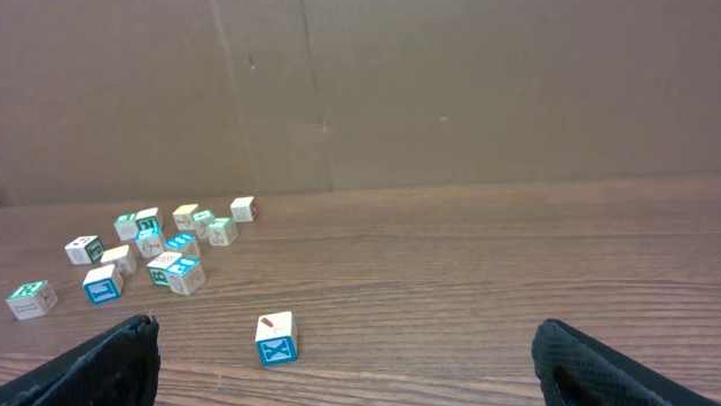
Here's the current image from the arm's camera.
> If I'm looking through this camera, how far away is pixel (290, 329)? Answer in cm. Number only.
31.8
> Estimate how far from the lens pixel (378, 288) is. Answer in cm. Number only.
39.9
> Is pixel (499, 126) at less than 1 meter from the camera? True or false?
True
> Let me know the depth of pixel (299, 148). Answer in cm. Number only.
63.2
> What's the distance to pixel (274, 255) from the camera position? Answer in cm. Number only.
48.6
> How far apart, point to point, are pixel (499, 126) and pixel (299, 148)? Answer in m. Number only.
0.322
